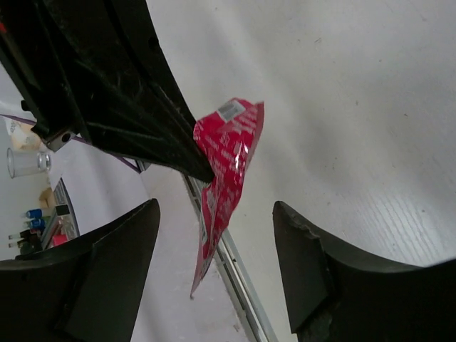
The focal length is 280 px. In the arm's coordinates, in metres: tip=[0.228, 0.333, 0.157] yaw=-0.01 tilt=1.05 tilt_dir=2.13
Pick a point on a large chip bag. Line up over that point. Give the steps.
Large chip bag: pixel (226, 135)
Going straight down, the gripper lands at: (216, 206)
Gap right in the picture ≈ 0.020 m
Gap up in the picture ≈ 0.036 m
Picture right, in the arm's axes = (cos(yaw), sin(yaw)) = (cos(-0.01), sin(-0.01)) = (1.000, -0.010)
Picture up, in the arm's axes = (-sin(yaw), cos(yaw)) = (0.010, 1.000)
Move = gap right × picture right + gap up × picture up = 0.020 × (1.000, -0.010) + 0.036 × (0.010, 1.000) = (0.020, 0.036) m
Target = tip + move = (0.228, 0.333) + (0.020, 0.036) = (0.248, 0.369) m
Distance to move = √(0.020² + 0.036²) = 0.041 m
Lined up before moving (within 0.02 m)? 0.041 ≥ 0.02, so no
